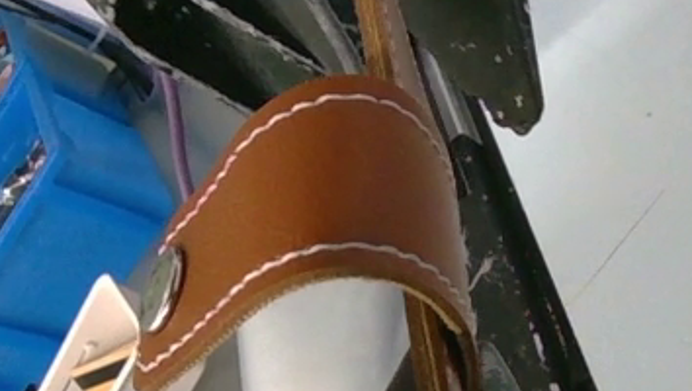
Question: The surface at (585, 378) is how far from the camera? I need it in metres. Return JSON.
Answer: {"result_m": 0.397}

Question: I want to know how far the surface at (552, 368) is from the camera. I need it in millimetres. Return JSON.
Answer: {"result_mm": 411}

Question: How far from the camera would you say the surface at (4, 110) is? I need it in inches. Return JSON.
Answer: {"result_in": 30.9}

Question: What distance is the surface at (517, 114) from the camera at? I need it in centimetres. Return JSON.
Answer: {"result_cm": 21.4}

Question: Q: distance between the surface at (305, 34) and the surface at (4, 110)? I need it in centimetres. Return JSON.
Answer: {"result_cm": 66.2}

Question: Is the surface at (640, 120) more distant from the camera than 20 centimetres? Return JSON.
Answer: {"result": true}

